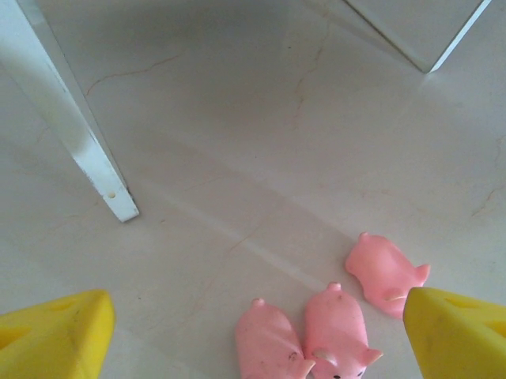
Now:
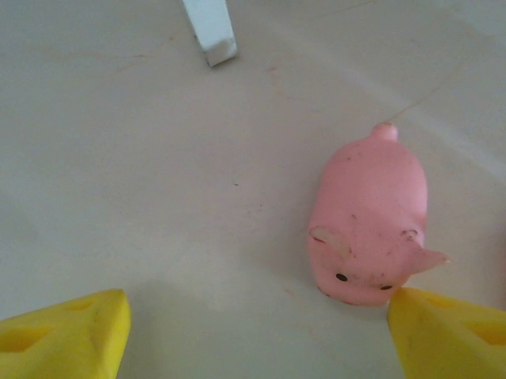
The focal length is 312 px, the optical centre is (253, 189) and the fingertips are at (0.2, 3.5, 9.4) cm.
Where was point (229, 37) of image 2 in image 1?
[133, 209]
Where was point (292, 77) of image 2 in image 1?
[175, 226]
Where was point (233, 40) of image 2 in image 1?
[136, 209]
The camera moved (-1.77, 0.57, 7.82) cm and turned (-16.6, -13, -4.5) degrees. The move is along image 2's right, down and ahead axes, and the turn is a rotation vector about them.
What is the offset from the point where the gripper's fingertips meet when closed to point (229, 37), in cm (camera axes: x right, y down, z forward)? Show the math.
Match in image 1: (133, 209)
Lens distortion: small
Without the rotation = (133, 209) rotated by (16.6, 13, 4.5) degrees = (210, 112)
Parallax in y = 112 - 37 = 75 px
Pixels from centre = 112 - 189 = -77 px
Depth = (focal length · move down - pixels from centre · move ahead) / parallax = (312 · 0.57 - (-77) · 7.82) / 75 = (177.84 - (-602.14)) / 75 = 779.98 / 75 = 10.4 cm
Right of the camera = (x - centre x) · depth / focal length = (229 - 253) · 10.4 / 312 = -0.8 cm
Down from the camera = (y - centre y) · depth / focal length = (37 - 189) · 10.4 / 312 = -5.1 cm
Offset = (right, down, depth) - fingertips = (-0.8, -5.1, 10.4) - (0.2, 3.5, 9.4) = (-1.0, -8.6, 1.0) cm
If I closed now, would that point be between the fingertips? no
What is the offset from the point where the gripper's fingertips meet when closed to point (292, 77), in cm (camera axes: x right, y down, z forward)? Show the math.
Match in image 1: (175, 226)
Lens distortion: small
Without the rotation = (175, 226) rotated by (16.6, 13, 4.5) degrees = (248, 131)
Parallax in y = 131 - 77 = 54 px
Pixels from centre = 131 - 189 = -58 px
Depth = (focal length · move down - pixels from centre · move ahead) / parallax = (312 · 0.57 - (-58) · 7.82) / 54 = (177.84 - (-453.56)) / 54 = 631.4 / 54 = 11.7 cm
Right of the camera = (x - centre x) · depth / focal length = (292 - 253) · 11.7 / 312 = 1.5 cm
Down from the camera = (y - centre y) · depth / focal length = (77 - 189) · 11.7 / 312 = -4.2 cm
Offset = (right, down, depth) - fingertips = (1.5, -4.2, 11.7) - (0.2, 3.5, 9.4) = (1.3, -7.7, 2.3) cm
If I closed now, would that point be between the fingertips? no
